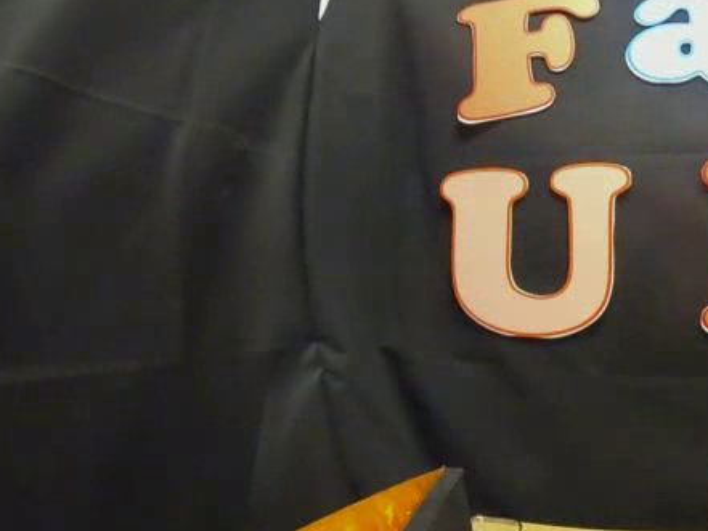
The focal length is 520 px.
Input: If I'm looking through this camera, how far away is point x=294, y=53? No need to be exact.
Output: roughly 37 inches
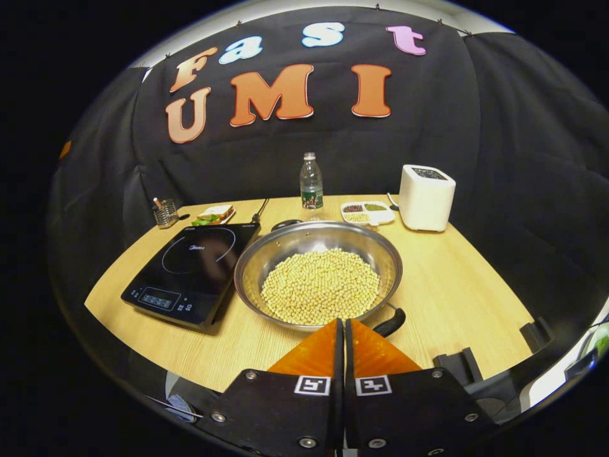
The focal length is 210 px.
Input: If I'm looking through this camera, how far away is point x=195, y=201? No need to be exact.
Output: roughly 36 inches
